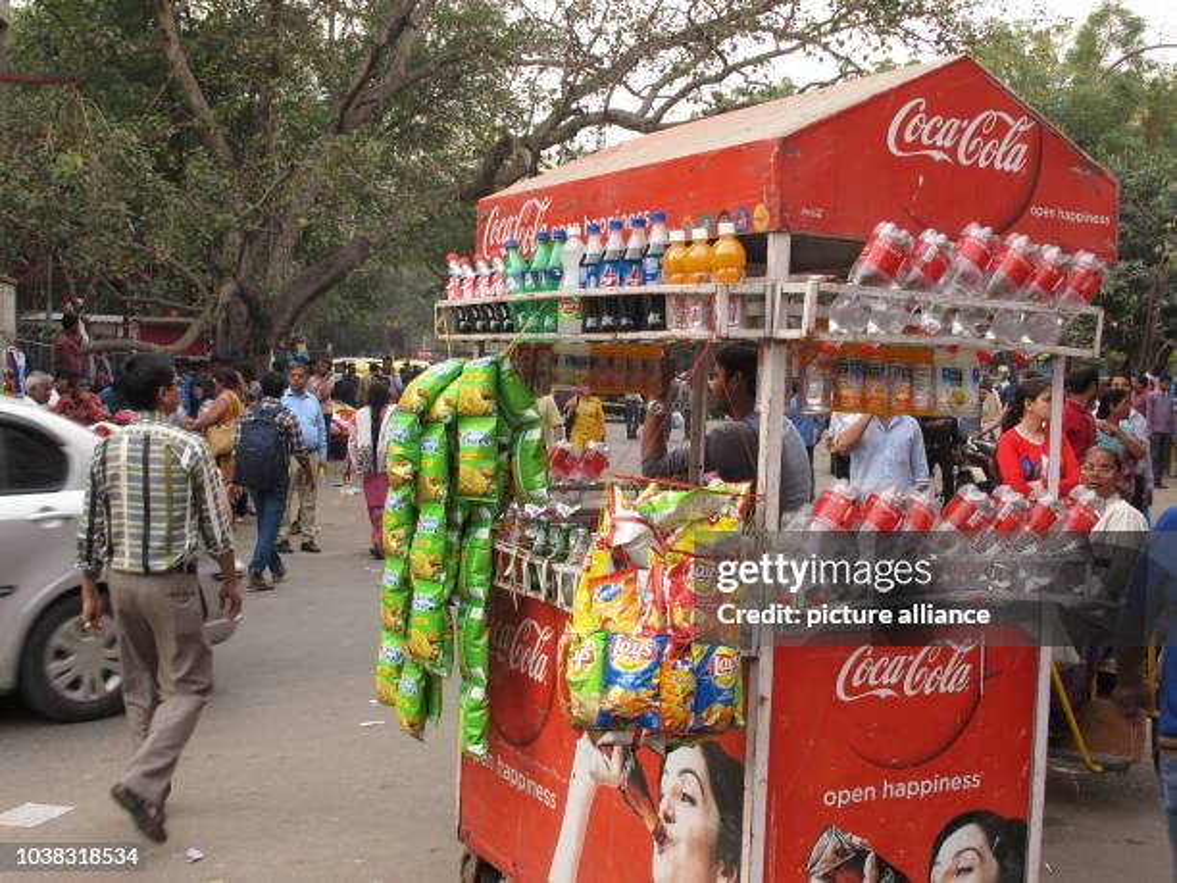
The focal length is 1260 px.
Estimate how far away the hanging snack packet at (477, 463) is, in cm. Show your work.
Edges: (477, 416), (477, 499)
Actual size ≈ 27.4 cm
Apparent size = 499 - 416 = 83 px
Depth = focal length · actual size / apparent size = 1260 · 27.4 / 83 = 416.0 cm
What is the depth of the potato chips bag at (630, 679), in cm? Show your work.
Edges: (639, 634), (629, 724)
Actual size ≈ 22.7 cm
Apparent size = √((639 - 629)² + (724 - 634)²) = 91 px
Depth = focal length · actual size / apparent size = 1260 · 22.7 / 91 = 314.3 cm
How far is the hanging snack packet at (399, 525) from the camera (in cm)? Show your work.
Edges: (402, 484), (397, 557)
Actual size ≈ 24.9 cm
Apparent size = √((402 - 397)² + (557 - 484)²) = 73 px
Depth = focal length · actual size / apparent size = 1260 · 24.9 / 73 = 429.8 cm
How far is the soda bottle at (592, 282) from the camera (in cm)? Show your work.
Edges: (594, 221), (588, 331)
Actual size ≈ 35.0 cm
Apparent size = √((594 - 588)² + (331 - 221)²) = 110 px
Depth = focal length · actual size / apparent size = 1260 · 35.0 / 110 = 400.9 cm
